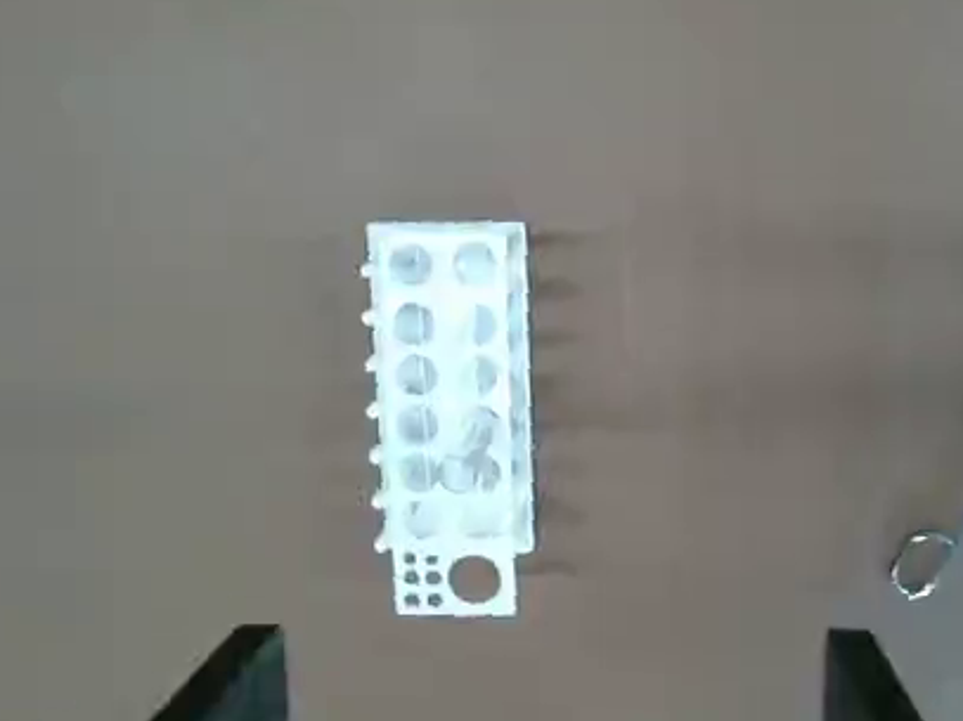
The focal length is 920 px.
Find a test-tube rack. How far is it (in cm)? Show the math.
Location: (448, 417)
Opposite edges: (444, 223), (454, 616)
Size in pixels = √((454 - 444)² + (616 - 223)²) = 393 px
True size ≈ 22.6 cm
Depth = focal length × true size / size in pixels = 920 × 22.6 / 393 = 52.9 cm
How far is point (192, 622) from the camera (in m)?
0.641
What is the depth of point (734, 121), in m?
0.567
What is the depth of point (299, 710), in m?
0.651
